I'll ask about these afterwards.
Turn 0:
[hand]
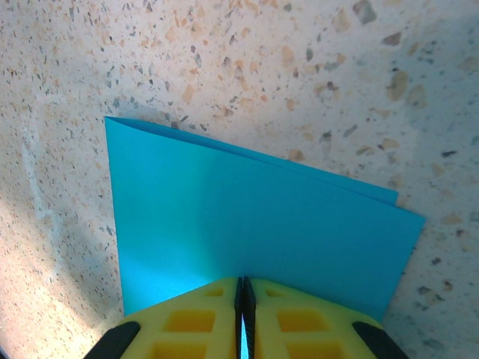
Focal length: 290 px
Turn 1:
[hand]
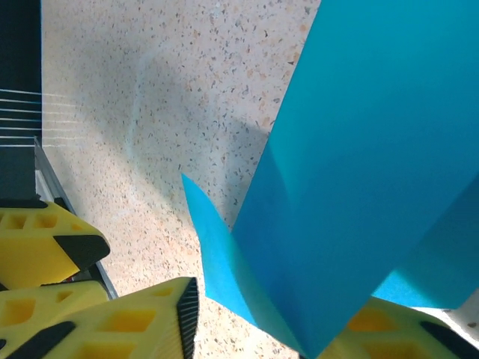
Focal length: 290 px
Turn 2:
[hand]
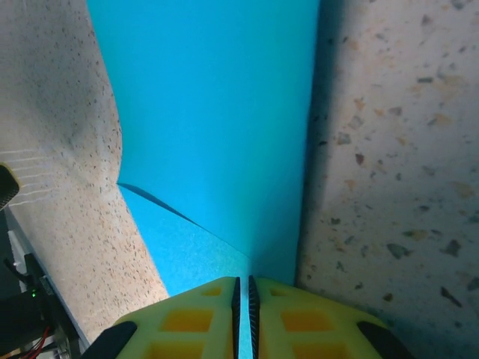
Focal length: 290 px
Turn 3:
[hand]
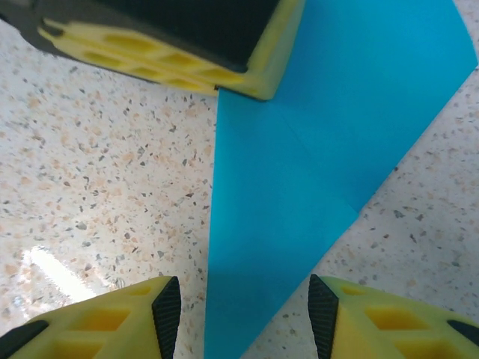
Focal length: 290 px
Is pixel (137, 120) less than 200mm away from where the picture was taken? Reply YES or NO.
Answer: YES
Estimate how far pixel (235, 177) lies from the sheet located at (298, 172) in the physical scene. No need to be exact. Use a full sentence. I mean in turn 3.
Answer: Going straight from the sheet located at (298, 172) to pixel (235, 177) covers 29mm.
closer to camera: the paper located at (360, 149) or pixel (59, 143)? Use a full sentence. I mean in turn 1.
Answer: Of the paper located at (360, 149) and pixel (59, 143), the shallower in depth is the paper located at (360, 149).
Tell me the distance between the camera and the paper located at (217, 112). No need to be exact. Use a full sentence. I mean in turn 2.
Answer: In camera coordinates, the paper located at (217, 112) has a depth of 88mm.
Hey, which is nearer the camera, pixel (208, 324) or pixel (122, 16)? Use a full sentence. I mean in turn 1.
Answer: Looking at pixel (208, 324) and pixel (122, 16), what sits nearer the lens is pixel (208, 324).
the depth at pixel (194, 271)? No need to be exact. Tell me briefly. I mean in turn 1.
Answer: Pixel (194, 271) sits 198mm from the camera.
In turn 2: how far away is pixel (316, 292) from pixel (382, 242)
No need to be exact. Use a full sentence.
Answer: The actual distance between pixel (382, 242) and pixel (316, 292) is close to 25mm.
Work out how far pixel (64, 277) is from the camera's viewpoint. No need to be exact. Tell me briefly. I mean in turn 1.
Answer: The distance between the lens and pixel (64, 277) is 159mm.
